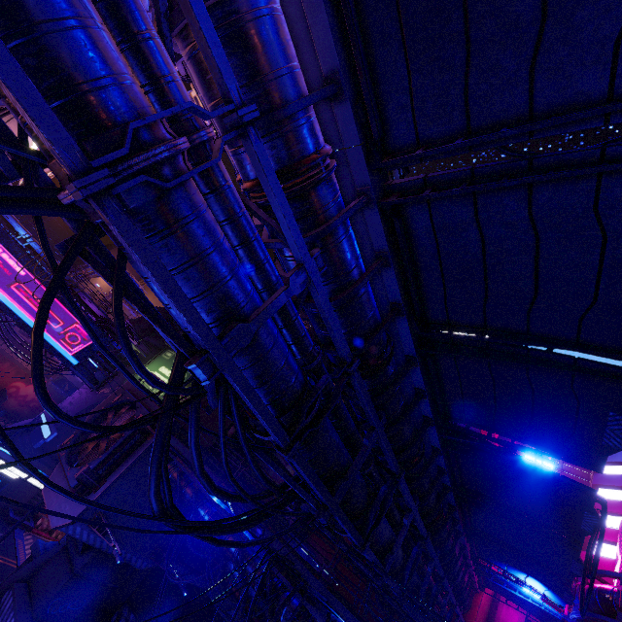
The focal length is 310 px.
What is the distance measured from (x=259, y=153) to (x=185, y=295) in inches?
90.1

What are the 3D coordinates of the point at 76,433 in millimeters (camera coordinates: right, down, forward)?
(-12500, 6547, 16562)

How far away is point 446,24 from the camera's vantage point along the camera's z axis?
14.7 ft

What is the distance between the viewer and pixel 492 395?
888 cm

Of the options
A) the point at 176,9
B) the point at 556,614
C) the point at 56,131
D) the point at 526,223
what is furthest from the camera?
the point at 556,614

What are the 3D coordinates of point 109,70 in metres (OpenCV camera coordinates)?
(-2.16, -2.57, 3.32)

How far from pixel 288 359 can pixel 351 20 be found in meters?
5.64

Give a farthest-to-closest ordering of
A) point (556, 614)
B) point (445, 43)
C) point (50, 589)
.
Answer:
1. point (556, 614)
2. point (50, 589)
3. point (445, 43)

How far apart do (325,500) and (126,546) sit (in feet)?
47.7

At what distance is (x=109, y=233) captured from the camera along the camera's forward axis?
159 inches

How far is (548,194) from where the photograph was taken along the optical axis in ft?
16.6

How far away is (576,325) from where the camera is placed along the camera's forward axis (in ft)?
20.1

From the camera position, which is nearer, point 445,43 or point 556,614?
point 445,43

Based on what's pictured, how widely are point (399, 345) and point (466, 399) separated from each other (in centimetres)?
285

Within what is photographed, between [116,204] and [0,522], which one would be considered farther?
[0,522]

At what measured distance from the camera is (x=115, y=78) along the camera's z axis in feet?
11.1

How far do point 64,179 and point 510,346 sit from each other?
8854mm

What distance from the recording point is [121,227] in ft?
11.0

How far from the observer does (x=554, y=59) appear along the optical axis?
4.09 meters

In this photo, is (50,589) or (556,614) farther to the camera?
(556,614)

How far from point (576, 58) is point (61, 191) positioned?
6505 millimetres

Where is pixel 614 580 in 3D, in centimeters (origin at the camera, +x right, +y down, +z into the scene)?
(1987, 1764, 2034)

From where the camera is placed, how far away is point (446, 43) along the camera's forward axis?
181 inches
